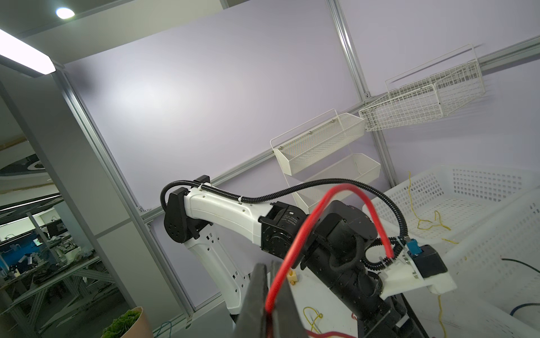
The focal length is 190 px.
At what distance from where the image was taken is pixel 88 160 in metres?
0.796

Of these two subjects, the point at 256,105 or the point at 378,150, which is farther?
the point at 378,150

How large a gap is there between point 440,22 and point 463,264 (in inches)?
22.74

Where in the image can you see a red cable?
[348, 188]

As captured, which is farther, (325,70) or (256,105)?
(325,70)

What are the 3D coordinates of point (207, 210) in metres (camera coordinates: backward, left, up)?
(-0.369, 0.114, -0.085)

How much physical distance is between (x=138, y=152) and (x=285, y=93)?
591mm

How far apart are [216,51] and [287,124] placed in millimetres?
373

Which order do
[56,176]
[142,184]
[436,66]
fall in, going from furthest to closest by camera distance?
[56,176]
[142,184]
[436,66]

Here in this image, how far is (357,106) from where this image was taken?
839 mm

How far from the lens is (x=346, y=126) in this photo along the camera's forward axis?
77.0 centimetres

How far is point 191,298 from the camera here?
727mm

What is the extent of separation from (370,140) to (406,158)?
15.8 centimetres

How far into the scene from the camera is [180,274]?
0.715 m

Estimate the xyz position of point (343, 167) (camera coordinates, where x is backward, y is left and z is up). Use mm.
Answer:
(-818, -330, -15)

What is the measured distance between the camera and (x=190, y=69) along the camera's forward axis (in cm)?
69.6

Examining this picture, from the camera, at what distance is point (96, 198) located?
2.671ft

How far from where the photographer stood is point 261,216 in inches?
12.54
